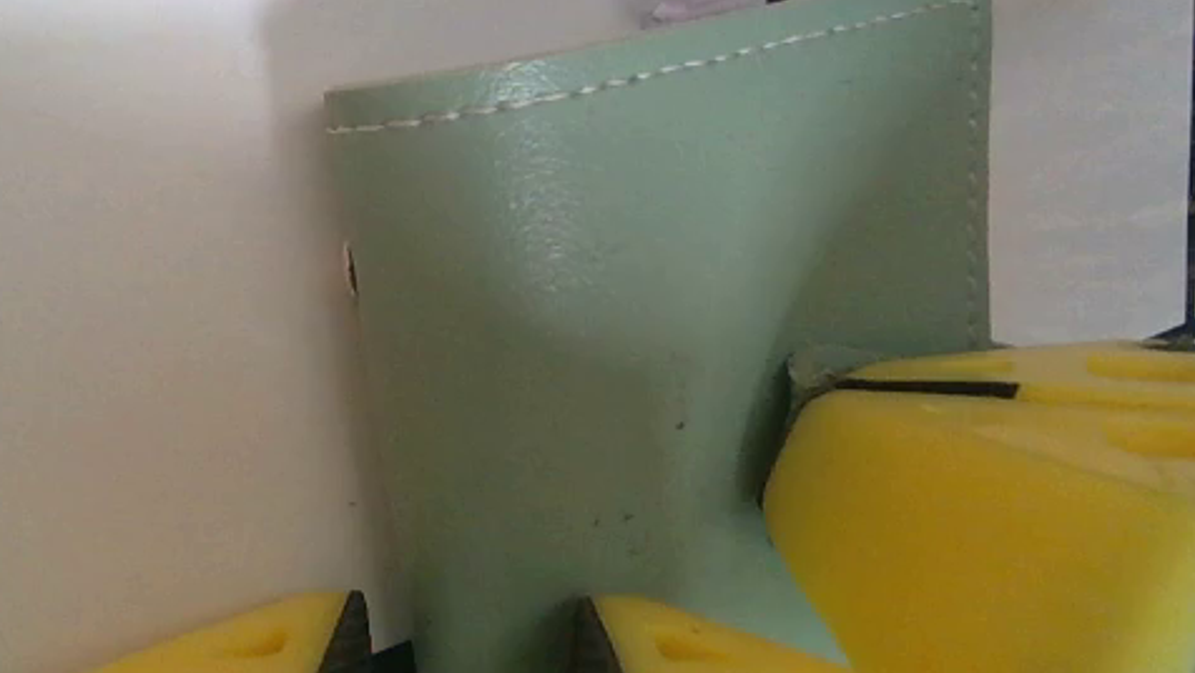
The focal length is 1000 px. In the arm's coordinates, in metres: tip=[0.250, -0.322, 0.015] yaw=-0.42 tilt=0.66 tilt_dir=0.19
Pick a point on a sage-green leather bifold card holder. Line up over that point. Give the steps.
Sage-green leather bifold card holder: pixel (601, 234)
Spot straight below the gripper: (474, 638)
Gap right in the image ~ 0.007 m
Gap up in the image ~ 0.038 m
Image right, in the arm's axes = (cos(yaw), sin(yaw)) = (cos(-0.42), sin(-0.42)) = (0.913, -0.408)
Image up, in the arm's axes = (-sin(yaw), cos(yaw)) = (0.408, 0.913)
Move = gap right * image right + gap up * image up = 0.007 * (0.913, -0.408) + 0.038 * (0.408, 0.913) = (0.022, 0.032) m
Target = tip + move = (0.250, -0.322) + (0.022, 0.032) = (0.272, -0.290) m
Length of the move = sqrt(0.022**2 + 0.032**2) = 0.039 m
Already lined up (within 0.02 m)? 0.039 >= 0.02, so no
